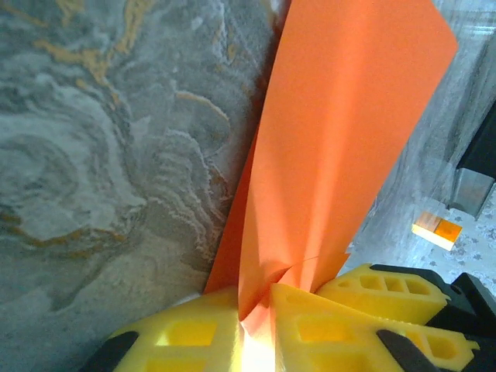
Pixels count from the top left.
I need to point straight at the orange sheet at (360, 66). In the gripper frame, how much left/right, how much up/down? 3.0cm right, 6.5cm up
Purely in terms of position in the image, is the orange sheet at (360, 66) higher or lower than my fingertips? higher
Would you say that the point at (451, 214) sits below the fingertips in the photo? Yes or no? no
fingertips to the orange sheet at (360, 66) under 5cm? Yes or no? no
